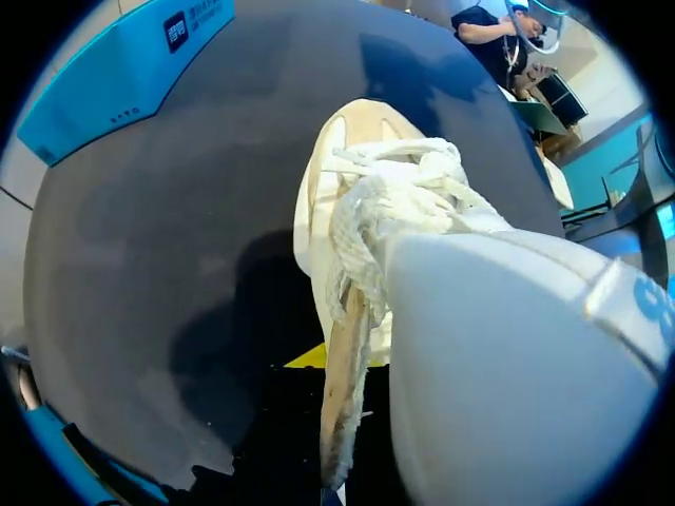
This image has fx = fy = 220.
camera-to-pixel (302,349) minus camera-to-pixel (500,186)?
-7.3 cm

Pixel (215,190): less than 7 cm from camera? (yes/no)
no

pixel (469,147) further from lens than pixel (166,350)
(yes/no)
yes

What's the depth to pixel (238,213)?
15.0 cm

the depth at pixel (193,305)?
13.2 cm

